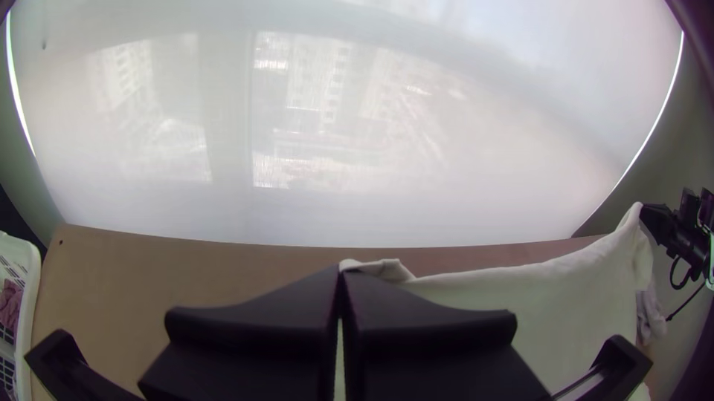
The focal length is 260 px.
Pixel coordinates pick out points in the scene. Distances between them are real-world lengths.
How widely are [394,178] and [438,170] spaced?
0.304 ft

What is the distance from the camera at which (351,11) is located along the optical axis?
0.26m

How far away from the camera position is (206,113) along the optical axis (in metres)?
0.33

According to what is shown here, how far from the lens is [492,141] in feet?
1.43

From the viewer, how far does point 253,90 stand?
31.8 centimetres

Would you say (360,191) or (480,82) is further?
(360,191)

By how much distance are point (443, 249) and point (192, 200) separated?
0.45 m

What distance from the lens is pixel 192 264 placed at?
193 mm

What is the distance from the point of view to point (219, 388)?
0.098 ft

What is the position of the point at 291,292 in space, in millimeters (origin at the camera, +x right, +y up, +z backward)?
(-13, -24, -66)

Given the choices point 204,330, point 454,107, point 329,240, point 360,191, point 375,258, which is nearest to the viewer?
point 204,330

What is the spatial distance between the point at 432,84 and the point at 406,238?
39.0 cm

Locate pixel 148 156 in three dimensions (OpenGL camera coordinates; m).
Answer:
(-0.337, 0.087, -0.356)

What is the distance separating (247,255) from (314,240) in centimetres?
37.7

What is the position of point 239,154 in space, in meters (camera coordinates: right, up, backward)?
(-0.165, 0.085, -0.396)

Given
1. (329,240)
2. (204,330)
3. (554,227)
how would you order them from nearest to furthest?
(204,330) → (329,240) → (554,227)

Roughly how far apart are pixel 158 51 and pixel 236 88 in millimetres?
136

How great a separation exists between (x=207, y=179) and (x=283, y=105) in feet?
0.66

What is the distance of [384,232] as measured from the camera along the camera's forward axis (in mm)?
594

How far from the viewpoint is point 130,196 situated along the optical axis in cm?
41.2

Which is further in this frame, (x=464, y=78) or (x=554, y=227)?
(x=554, y=227)

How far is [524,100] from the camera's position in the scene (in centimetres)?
36.8
